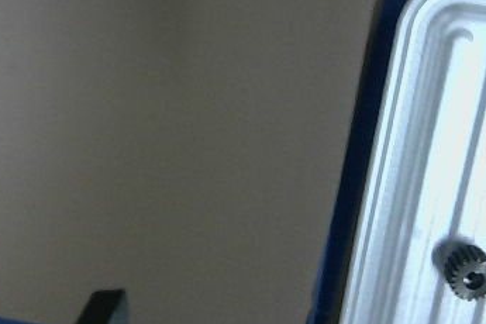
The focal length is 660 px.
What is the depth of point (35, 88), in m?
0.29
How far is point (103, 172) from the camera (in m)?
0.30
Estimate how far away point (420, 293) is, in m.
0.30
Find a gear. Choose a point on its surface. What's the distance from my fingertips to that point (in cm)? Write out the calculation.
Where the fingertips would meet: at (322, 302), depth ≈ 16.0 cm
Gear: at (471, 273), depth ≈ 29.5 cm
Ahead = object depth - fingertip depth = 29.5 - 16.0 = 13.5 cm
Right of the fingertips ≈ 7.7 cm
Down from the fingertips ≈ 3.6 cm
Total distance = √(ahead² + right² + down²) = √(13.5² + 7.7² + 3.6²) = 16.0 cm
